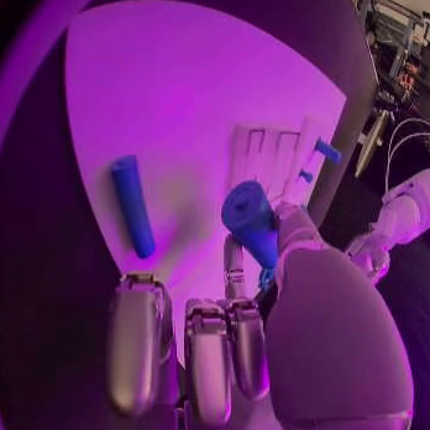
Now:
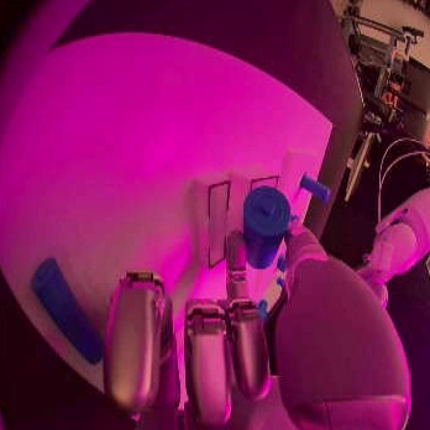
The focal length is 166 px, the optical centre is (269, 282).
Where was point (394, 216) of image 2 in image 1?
[400, 189]
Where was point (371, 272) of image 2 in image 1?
[375, 238]
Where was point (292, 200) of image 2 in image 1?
[308, 160]
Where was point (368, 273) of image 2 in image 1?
[372, 240]
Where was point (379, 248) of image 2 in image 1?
[384, 217]
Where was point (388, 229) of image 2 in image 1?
[394, 200]
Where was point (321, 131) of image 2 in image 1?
[336, 102]
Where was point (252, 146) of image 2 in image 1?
[279, 106]
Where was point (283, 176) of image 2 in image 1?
[303, 134]
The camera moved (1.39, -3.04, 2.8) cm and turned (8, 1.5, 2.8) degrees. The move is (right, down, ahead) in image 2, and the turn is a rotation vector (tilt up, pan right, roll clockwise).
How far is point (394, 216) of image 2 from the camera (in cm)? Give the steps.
Match in image 1: (400, 189)
Lens distortion: too large to triangulate
Depth: about 31.8 cm
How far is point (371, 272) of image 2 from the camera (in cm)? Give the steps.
Match in image 1: (375, 238)
Lens distortion: too large to triangulate
Depth: about 33.4 cm
